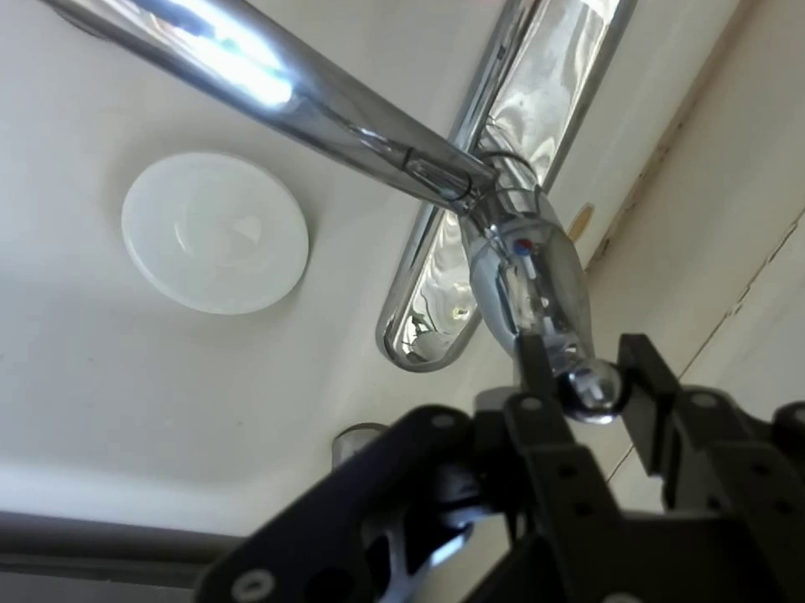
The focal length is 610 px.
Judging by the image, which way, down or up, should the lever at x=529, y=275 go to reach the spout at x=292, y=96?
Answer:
up
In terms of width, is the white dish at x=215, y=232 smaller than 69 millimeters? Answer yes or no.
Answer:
no
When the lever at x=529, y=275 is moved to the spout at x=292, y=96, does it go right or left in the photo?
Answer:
left
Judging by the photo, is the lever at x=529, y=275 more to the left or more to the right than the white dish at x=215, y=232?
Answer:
right
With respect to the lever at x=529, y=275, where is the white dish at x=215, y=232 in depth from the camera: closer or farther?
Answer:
farther
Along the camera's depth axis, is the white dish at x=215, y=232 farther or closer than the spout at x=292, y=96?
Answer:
farther
